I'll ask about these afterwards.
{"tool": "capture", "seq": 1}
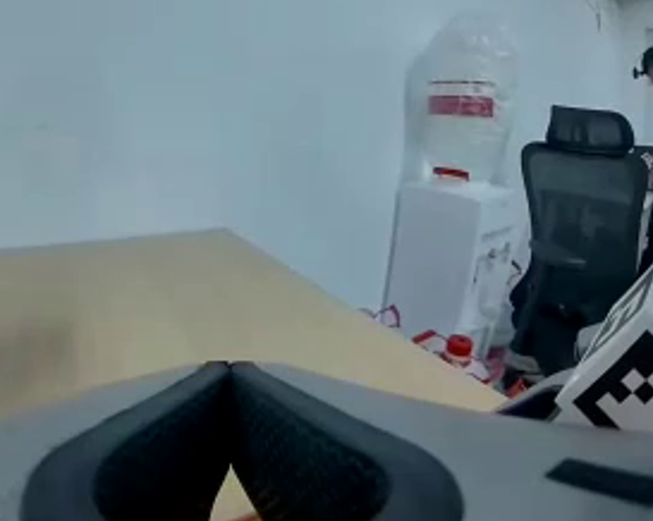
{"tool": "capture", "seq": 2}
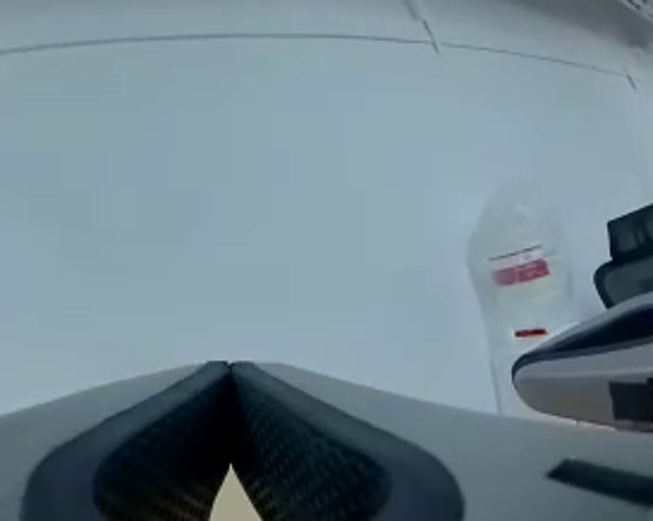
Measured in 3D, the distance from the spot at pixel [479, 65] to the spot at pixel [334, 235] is 49.7 inches.
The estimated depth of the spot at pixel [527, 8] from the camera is 83.2 inches.
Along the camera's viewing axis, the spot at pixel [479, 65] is 64.5 inches out.
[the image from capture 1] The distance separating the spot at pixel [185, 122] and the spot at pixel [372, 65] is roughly 22.6 inches.
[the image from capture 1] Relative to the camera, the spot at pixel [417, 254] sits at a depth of 45.2 inches.
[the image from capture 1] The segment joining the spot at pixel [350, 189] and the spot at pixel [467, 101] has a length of 16.2 inches.
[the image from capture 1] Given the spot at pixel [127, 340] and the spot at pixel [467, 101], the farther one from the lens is the spot at pixel [467, 101].
